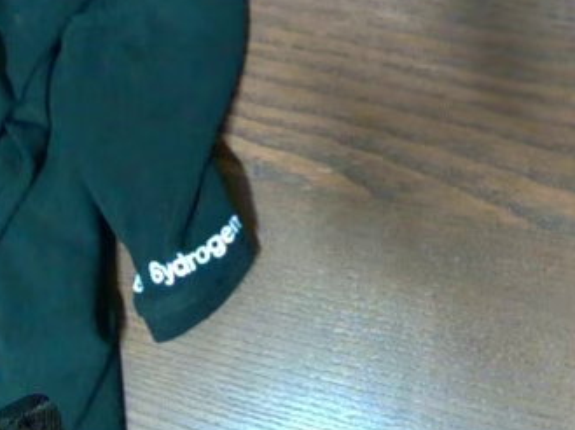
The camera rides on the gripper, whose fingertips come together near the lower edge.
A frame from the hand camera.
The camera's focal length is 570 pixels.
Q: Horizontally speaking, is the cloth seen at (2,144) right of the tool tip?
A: No.
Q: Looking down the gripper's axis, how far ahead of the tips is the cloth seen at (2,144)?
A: 0.190 m forward.
